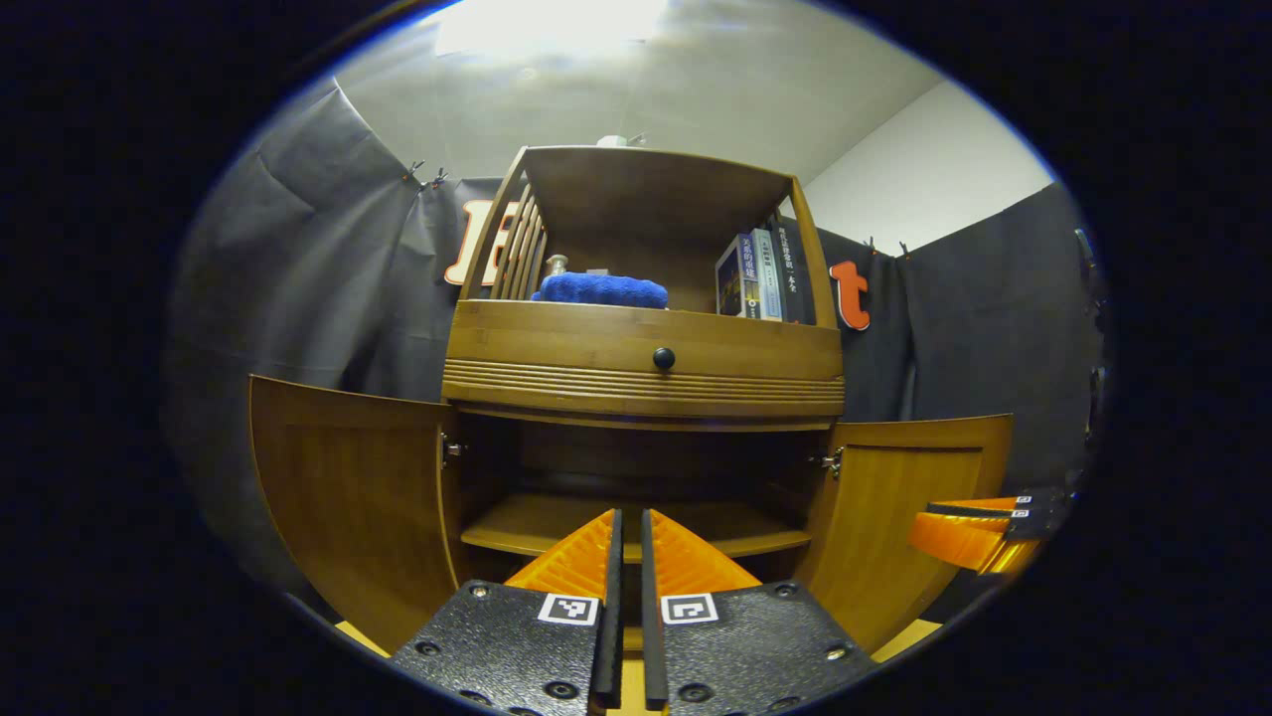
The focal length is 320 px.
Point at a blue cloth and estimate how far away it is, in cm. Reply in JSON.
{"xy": [601, 290], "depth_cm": 41.7}
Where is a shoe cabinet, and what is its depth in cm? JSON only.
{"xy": [647, 399], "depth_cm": 36.0}
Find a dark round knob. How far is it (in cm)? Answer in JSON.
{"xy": [664, 358], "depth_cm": 36.2}
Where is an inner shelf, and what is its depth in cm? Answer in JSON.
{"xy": [556, 522], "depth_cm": 45.0}
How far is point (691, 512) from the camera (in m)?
0.533
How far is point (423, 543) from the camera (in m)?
0.251
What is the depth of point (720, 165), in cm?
50.6
